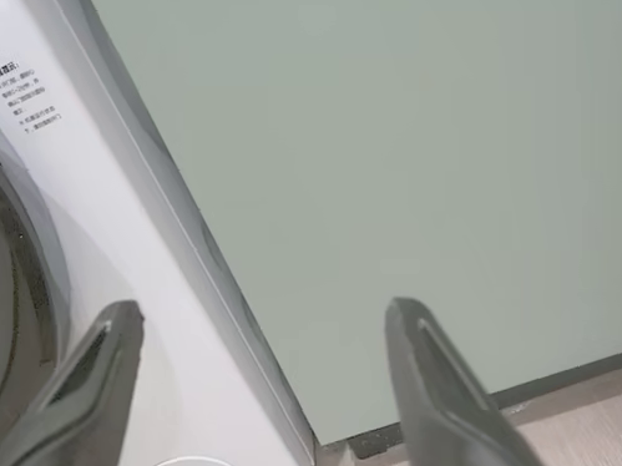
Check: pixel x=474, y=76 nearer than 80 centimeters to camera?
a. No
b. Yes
b. Yes
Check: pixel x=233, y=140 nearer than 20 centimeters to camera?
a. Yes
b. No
b. No
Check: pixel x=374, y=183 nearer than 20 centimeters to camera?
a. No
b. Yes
a. No
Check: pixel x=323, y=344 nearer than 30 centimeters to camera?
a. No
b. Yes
a. No
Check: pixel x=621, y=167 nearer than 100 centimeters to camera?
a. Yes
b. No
a. Yes
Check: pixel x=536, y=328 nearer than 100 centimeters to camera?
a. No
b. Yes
b. Yes
